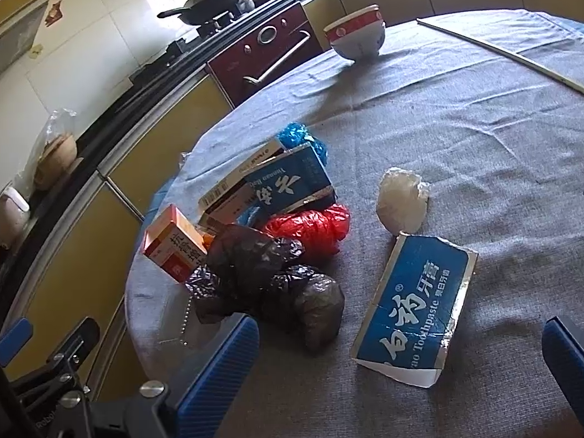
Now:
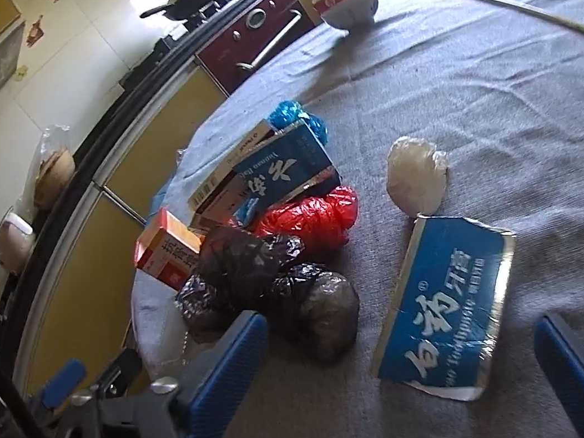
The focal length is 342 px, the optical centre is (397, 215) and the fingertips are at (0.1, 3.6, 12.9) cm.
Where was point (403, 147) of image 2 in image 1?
[393, 177]
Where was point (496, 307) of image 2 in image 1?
[456, 308]
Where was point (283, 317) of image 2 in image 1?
[280, 309]
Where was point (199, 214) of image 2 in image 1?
[207, 214]
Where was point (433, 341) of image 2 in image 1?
[403, 330]
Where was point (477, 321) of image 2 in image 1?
[440, 317]
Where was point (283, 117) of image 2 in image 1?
[291, 138]
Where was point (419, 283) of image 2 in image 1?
[396, 285]
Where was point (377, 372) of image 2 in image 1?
[356, 354]
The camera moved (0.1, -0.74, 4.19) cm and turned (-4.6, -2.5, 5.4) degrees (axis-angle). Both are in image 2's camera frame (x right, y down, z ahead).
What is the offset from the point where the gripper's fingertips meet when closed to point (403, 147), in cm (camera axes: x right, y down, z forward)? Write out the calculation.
Same point in image 1: (393, 177)
Lens distortion: small
Without the rotation = (393, 177) rotated by (4.6, 2.5, -5.4) degrees = (403, 149)
Shift in y = 149 - 147 = 2 px, too small to triangulate
Estimated depth ≈ 22.2 cm
Right of the camera = (x - centre x) · depth / focal length = (403 - 397) · 22.2 / 342 = 0.4 cm
Down from the camera = (y - centre y) · depth / focal length = (147 - 215) · 22.2 / 342 = -4.4 cm
From the fingertips = (right, down, depth) - fingertips = (0.4, -4.4, 22.2) - (0.1, 3.6, 12.9) = (0.3, -8.0, 9.3) cm
Between the fingers? no
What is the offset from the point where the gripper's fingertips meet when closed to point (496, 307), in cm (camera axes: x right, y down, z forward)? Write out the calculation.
Same point in image 1: (456, 308)
Lens distortion: small
Without the rotation = (456, 308) rotated by (4.6, 2.5, -5.4) degrees = (477, 273)
Shift in y = 273 - 307 = -34 px
Pixels from centre = 273 - 215 = 58 px
Depth = (focal length · move down - pixels from centre · move ahead) / shift = (342 · (-0.74) - 58 · 4.19) / (-34) = (-253.08 - 243.02) / (-34) = -496.1 / (-34) = 14.6 cm
Right of the camera ≈ 4.5 cm
Down from the camera ≈ 4.1 cm
From the fingertips = (right, down, depth) - fingertips = (4.5, 4.1, 14.6) - (0.1, 3.6, 12.9) = (4.4, 0.5, 1.7) cm
Between the fingers? maybe
